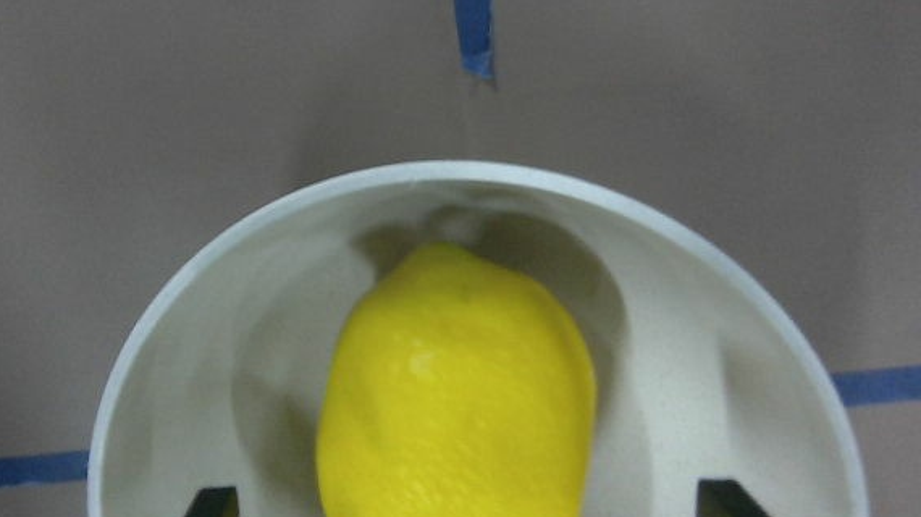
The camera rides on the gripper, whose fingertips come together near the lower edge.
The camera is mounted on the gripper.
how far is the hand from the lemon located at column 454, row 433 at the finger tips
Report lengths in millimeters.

19 millimeters

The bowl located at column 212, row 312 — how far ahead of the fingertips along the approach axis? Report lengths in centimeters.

0.7 centimeters

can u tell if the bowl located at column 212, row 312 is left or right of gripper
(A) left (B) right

(A) left

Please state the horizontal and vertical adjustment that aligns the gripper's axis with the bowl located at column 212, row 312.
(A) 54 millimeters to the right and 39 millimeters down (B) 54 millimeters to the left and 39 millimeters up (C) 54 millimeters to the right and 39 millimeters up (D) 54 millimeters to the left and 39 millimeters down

(B) 54 millimeters to the left and 39 millimeters up

